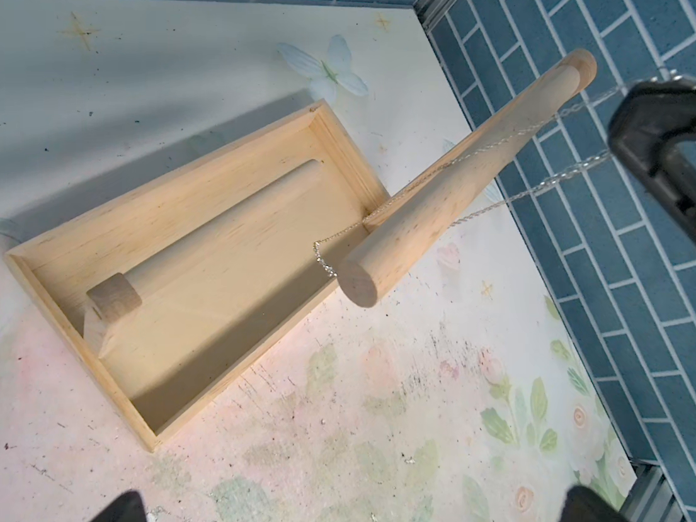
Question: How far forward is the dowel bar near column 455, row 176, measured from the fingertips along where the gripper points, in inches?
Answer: That'd be 4.2 in.

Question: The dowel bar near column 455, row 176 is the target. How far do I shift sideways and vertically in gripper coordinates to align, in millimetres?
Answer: It's 42 mm right and 35 mm up.

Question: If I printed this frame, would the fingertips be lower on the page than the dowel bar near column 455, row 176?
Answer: Yes.

